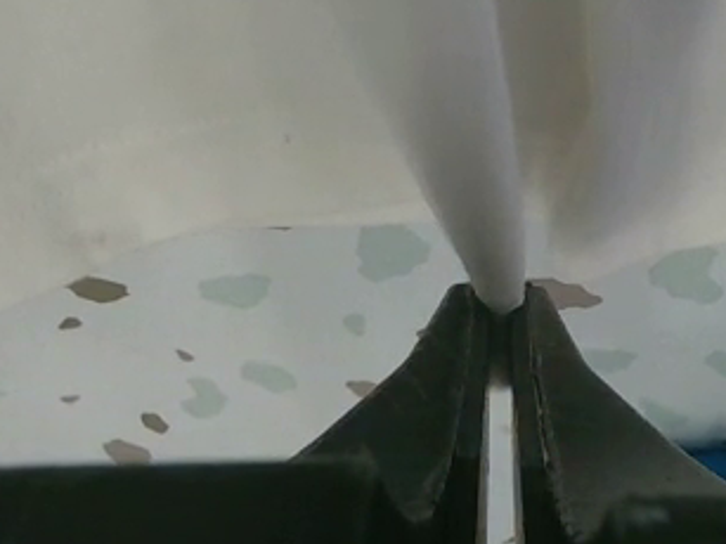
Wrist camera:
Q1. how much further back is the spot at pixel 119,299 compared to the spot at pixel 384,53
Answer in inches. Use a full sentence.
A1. Seen from the camera, the spot at pixel 119,299 lies further off than the spot at pixel 384,53 by about 2.5 inches.

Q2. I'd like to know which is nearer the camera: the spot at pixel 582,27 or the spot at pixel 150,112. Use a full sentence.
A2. When the spot at pixel 582,27 and the spot at pixel 150,112 are compared by distance to the camera, the closer is the spot at pixel 582,27.

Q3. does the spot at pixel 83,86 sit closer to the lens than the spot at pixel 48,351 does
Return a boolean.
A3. True

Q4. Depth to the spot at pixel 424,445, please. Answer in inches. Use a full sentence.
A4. The spot at pixel 424,445 is at a depth of 3.3 inches.

